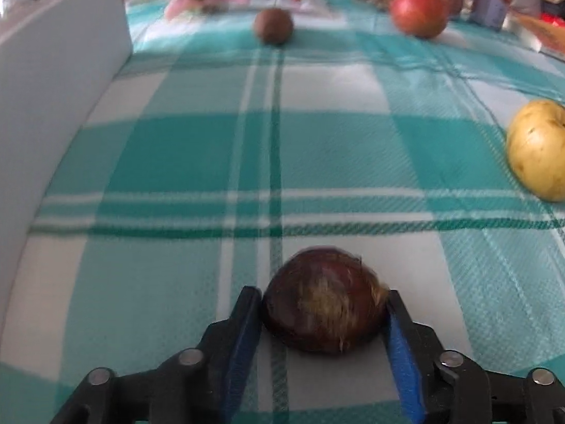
**Mirror this picture across its vertical midline: is the red-orange fruit at <420, 11> now right or left of centre?**
left

**If the red-orange fruit at <420, 11> swapped spots with whatever lies at the centre of the frame, would the red-orange fruit at <420, 11> head right or left?**
left

**Looking through the back of a transparency of this image, is the dark brown round fruit at <324, 299> on the right or left of the yellow apple?**
right

**On the horizontal interval spanning the centers of the small brown fruit at <272, 24> and the yellow apple, which end, left or right, is the yellow apple at?**
right

**If you set aside whichever of the red-orange fruit at <420, 11> and the yellow apple is farther from the camera, is the red-orange fruit at <420, 11> what remains?**
no

**After a quarter turn clockwise of the image, which of the yellow apple or the red-orange fruit at <420, 11> lies closer to the left edge?**
the yellow apple

